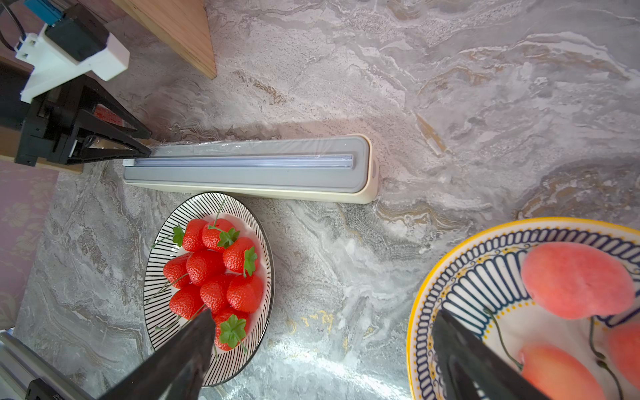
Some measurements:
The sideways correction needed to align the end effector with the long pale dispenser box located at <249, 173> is 77 mm to the left.
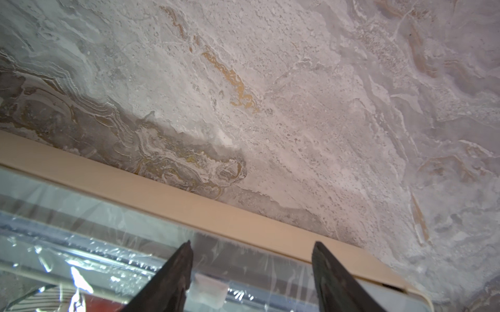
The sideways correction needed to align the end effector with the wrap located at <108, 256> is 78 mm to the left.
